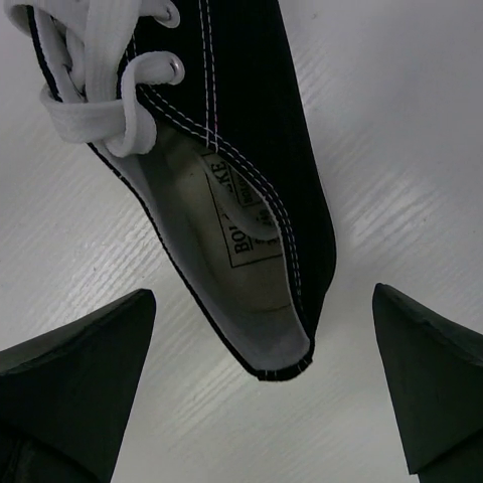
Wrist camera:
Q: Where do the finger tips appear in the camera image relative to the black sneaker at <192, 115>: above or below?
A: Below
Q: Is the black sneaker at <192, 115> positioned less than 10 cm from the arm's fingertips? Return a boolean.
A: True
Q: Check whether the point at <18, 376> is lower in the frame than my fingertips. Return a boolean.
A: True
